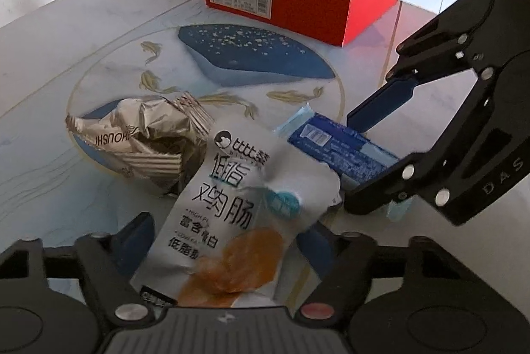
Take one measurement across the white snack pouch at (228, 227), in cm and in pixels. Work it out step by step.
Actual size ≈ 5.7 cm
Edges: (179, 197), (282, 260)
Apparent size = √((282 - 179)² + (260 - 197)²) = 121 px
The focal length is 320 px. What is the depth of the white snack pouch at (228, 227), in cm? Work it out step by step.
Depth = focal length × actual size / apparent size = 320 × 5.7 / 121 = 15.1 cm
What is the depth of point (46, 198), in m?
0.19
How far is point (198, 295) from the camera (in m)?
0.13
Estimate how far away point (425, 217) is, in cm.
16.7
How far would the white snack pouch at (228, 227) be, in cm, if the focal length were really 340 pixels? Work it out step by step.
Depth = focal length × actual size / apparent size = 340 × 5.7 / 121 = 16.0 cm
